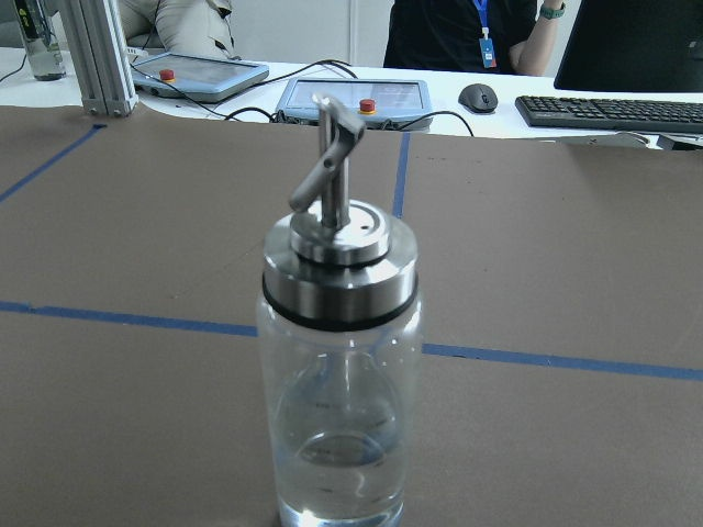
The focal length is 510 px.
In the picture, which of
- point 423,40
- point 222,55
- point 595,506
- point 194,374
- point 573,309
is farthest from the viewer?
point 423,40

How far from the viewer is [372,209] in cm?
16.9

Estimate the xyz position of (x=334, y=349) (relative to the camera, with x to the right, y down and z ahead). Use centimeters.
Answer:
(-0.6, 2.7, 15.8)

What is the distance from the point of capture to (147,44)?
63.42 inches

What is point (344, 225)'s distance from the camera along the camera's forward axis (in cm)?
15.9

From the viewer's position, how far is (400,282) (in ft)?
0.511

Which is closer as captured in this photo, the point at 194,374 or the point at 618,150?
the point at 194,374

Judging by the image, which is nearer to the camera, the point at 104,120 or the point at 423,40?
the point at 104,120

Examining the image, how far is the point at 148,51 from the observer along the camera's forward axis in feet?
5.089

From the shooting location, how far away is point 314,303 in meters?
0.152

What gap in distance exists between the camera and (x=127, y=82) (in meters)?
0.669

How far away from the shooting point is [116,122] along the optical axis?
67.5cm

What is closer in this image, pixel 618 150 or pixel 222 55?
pixel 618 150

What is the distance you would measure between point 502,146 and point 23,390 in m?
0.570

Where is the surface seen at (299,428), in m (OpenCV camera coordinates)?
(-0.019, 0.060, 0.182)

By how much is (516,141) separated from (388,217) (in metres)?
0.559

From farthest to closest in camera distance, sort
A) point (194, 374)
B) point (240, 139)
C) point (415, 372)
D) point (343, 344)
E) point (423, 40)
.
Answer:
point (423, 40), point (240, 139), point (194, 374), point (415, 372), point (343, 344)

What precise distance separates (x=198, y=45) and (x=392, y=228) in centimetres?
147.4

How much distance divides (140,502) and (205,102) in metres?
0.932

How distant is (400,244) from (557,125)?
0.949 m

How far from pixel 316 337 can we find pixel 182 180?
448mm

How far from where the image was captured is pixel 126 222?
48.2 cm

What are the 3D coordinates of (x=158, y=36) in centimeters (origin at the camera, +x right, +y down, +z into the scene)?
(-60.5, -70.2, 158.2)
